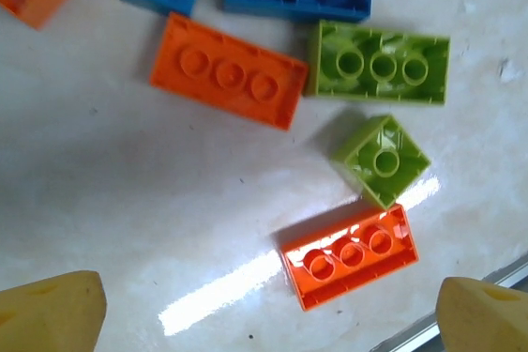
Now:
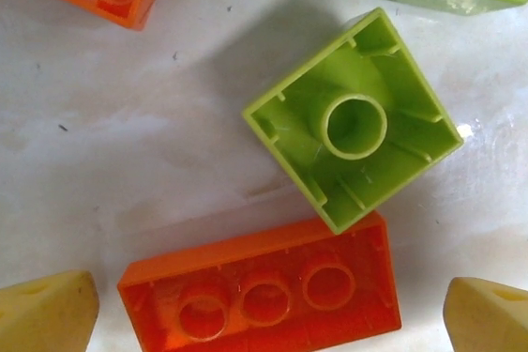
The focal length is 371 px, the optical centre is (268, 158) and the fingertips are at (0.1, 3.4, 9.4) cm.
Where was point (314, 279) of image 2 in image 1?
[374, 240]
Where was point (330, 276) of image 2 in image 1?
[381, 237]
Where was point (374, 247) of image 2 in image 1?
[399, 220]
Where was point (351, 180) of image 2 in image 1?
[386, 187]
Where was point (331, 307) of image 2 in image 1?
[383, 254]
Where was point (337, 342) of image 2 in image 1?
[389, 272]
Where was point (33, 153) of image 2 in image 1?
[226, 195]
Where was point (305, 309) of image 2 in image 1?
[369, 259]
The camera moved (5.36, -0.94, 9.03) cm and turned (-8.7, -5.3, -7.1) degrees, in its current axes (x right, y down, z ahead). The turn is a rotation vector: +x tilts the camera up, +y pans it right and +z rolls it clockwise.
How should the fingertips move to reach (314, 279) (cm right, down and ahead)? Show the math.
Match in image 1: (374, 240)
Lens distortion: small
With the camera's turn undone = (374, 240) rotated by (8.7, 5.3, 7.1) degrees = (401, 199)
Shift in x = 401 - 314 = 87 px
Pixels from centre = 401 - 268 = 133 px
Depth = (focal length × move right - pixels from centre × move ahead) / shift = (371 × 5.36 - 133 × 9.03) / 87 = (1988.56 - 1200.99) / 87 = 787.57 / 87 = 9.1 cm
Right of the camera = (x - centre x) × depth / focal length = (314 - 268) × 9.1 / 371 = 1.1 cm
Down from the camera = (y - centre y) × depth / focal length = (279 - 158) × 9.1 / 371 = 3.0 cm
From the fingertips = (right, down, depth) - fingertips = (1.1, 3.0, 9.1) - (0.1, 3.4, 9.4) = (1.0, -0.4, -0.3) cm
Between the fingers? yes
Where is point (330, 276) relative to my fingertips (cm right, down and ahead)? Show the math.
Match in image 1: (381, 237)
Lens distortion: small
With the camera's turn undone = (381, 237) rotated by (8.7, 5.3, 7.1) degrees = (409, 197)
Shift in x = 409 - 330 = 79 px
Pixels from centre = 409 - 268 = 141 px
Depth = (focal length × move right - pixels from centre × move ahead) / shift = (371 × 5.36 - 141 × 9.03) / 79 = (1988.56 - 1273.23) / 79 = 715.33 / 79 = 9.1 cm
Right of the camera = (x - centre x) × depth / focal length = (330 - 268) × 9.1 / 371 = 1.5 cm
Down from the camera = (y - centre y) × depth / focal length = (276 - 158) × 9.1 / 371 = 2.9 cm
From the fingertips = (right, down, depth) - fingertips = (1.5, 2.9, 9.1) - (0.1, 3.4, 9.4) = (1.4, -0.5, -0.3) cm
Between the fingers? yes
